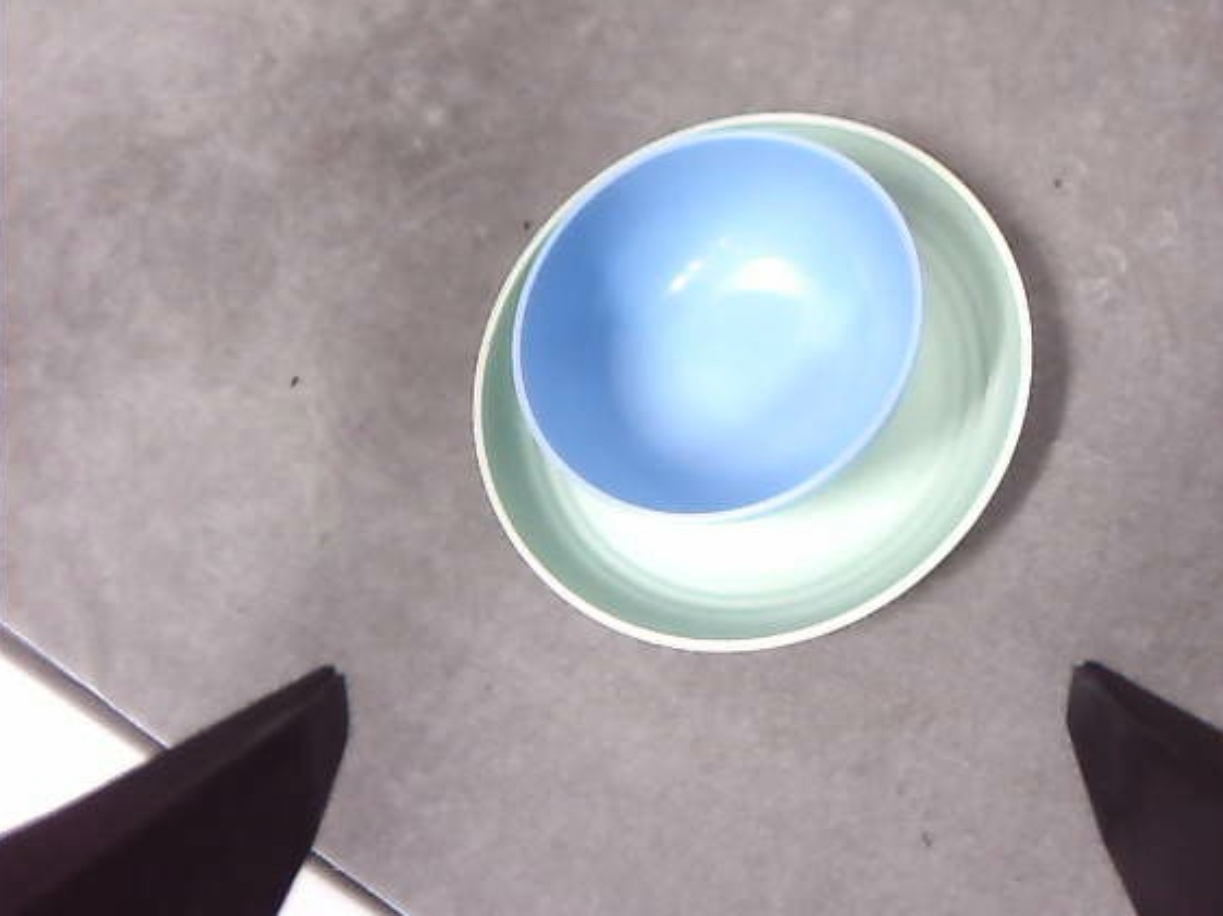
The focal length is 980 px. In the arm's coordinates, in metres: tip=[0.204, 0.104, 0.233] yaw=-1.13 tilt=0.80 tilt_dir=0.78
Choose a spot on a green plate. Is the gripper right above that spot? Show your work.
Green plate: pixel (706, 584)
Where the gripper would land: (922, 790)
Gap right in the picture: about -0.070 m
Gap up in the picture: about 0.068 m
Picture right, in the arm's axes = (cos(yaw), sin(yaw)) = (cos(-1.13), sin(-1.13)) = (0.427, -0.904)
Picture up, in the arm's axes = (-sin(yaw), cos(yaw)) = (0.904, 0.427)
Move = gap right * picture right + gap up * picture up = -0.070 * (0.427, -0.904) + 0.068 * (0.904, 0.427) = (0.032, 0.092) m
Goal = tip + move = (0.204, 0.104) + (0.032, 0.092) = (0.236, 0.196) m
Length of the move = sqrt(0.032^2 + 0.092^2) = 0.097 m
Lined up (within 0.02 m)? 0.097 >= 0.02, so no
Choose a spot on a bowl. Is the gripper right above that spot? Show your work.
Bowl: pixel (721, 310)
Where the gripper would land: (922, 790)
Gap right in the picture: about -0.063 m
Gap up in the picture: about 0.176 m
Picture right, in the arm's axes = (cos(yaw), sin(yaw)) = (cos(-1.13), sin(-1.13)) = (0.427, -0.904)
Picture up, in the arm's axes = (-sin(yaw), cos(yaw)) = (0.904, 0.427)
Move = gap right * picture right + gap up * picture up = -0.063 * (0.427, -0.904) + 0.176 * (0.904, 0.427) = (0.132, 0.132) m
Goal = tip + move = (0.204, 0.104) + (0.132, 0.132) = (0.336, 0.236) m
Length of the move = sqrt(0.132^2 + 0.132^2) = 0.187 m
Lined up (within 0.02 m)? 0.187 >= 0.02, so no
